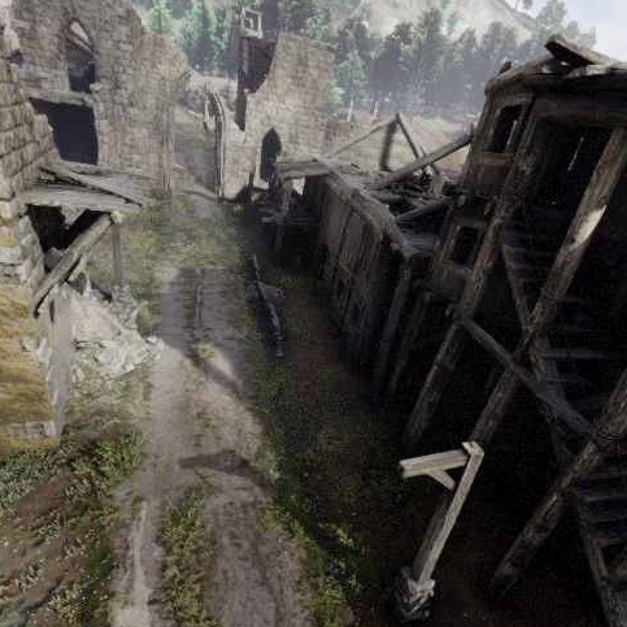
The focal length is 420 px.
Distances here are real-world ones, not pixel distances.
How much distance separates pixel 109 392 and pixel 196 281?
8752mm

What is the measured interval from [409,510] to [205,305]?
1254cm

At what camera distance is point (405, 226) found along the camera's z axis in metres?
14.9

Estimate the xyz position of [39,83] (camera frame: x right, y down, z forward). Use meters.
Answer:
(-15.03, -12.51, 25.26)

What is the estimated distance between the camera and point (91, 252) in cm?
2202

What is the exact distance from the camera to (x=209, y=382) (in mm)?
14558

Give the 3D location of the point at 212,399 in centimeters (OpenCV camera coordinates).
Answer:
(-333, 291, 1385)

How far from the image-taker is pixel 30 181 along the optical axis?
10.4 metres

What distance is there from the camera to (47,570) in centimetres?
863

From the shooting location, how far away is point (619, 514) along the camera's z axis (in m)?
6.91

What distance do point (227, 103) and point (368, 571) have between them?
64226 millimetres

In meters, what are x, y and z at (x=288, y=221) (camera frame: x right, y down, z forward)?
(-1.32, -5.08, 24.23)

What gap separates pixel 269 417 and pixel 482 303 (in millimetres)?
7526

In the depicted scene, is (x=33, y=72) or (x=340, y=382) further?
(x=33, y=72)

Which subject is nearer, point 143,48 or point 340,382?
point 340,382

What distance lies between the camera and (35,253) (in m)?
10.7

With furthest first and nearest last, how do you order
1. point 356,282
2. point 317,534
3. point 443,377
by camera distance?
point 356,282 > point 443,377 > point 317,534

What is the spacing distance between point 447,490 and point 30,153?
12149 millimetres

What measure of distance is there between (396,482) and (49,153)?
1399 cm

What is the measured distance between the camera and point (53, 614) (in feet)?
26.2

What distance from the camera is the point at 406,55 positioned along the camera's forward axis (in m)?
60.2

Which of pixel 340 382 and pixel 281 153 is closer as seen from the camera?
pixel 340 382

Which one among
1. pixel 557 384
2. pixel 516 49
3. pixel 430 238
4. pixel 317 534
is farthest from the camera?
pixel 516 49
